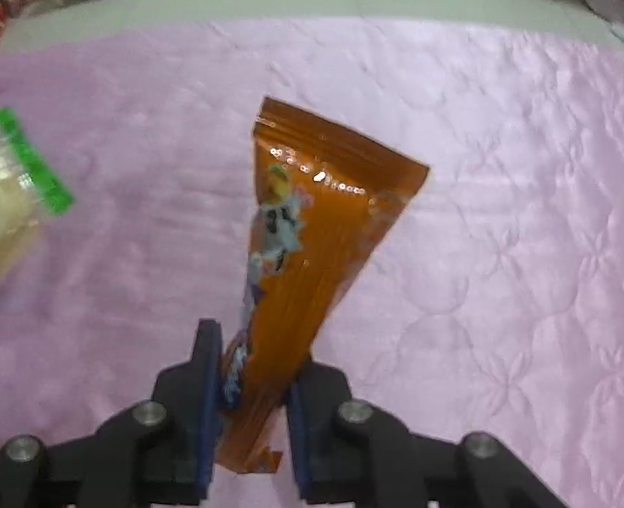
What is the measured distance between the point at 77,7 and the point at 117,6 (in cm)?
21.2

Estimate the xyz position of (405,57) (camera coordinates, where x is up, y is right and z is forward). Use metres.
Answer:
(0.149, 0.077, 0.295)

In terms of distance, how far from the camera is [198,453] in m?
0.07

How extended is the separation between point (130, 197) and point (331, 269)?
0.663 feet

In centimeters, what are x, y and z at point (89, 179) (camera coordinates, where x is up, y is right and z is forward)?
(4.9, -14.9, 25.1)

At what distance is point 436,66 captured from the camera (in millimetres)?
290

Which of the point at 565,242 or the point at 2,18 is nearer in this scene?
the point at 565,242

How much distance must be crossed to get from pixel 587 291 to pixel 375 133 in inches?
6.45

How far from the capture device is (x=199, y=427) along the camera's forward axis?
7.2 cm

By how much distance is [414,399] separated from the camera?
185mm

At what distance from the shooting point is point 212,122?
0.27 m

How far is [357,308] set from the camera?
0.678 ft

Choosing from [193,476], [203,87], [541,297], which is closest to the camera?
[193,476]

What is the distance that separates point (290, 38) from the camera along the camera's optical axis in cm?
31.0

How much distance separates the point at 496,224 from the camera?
22.6cm

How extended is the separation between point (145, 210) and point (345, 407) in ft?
0.65

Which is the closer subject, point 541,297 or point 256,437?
point 256,437

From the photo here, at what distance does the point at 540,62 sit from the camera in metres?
0.29

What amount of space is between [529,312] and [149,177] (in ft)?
0.78

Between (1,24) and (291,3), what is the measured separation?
120.7cm

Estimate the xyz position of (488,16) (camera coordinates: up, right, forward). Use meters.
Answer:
(0.683, 0.554, 1.027)

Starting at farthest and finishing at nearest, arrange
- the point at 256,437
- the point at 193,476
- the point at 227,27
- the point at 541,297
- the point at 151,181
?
1. the point at 227,27
2. the point at 151,181
3. the point at 541,297
4. the point at 256,437
5. the point at 193,476

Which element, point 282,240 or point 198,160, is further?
point 198,160
